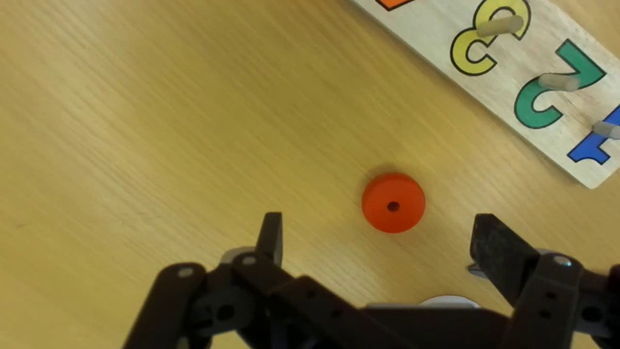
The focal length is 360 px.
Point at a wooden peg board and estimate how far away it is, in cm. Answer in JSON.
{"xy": [496, 64], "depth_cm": 17.8}
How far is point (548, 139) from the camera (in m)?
0.189
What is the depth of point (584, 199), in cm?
21.2
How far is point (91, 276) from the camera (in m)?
0.250
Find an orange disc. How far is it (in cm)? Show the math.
Pixel: (393, 198)
Edges: (362, 203), (425, 203)
Span in the image = 425 - 362 = 63 px
Actual span ≈ 3.7 cm
Distance = focal length × actual span / span in the image = 360 × 3.7 / 63 = 21.1 cm
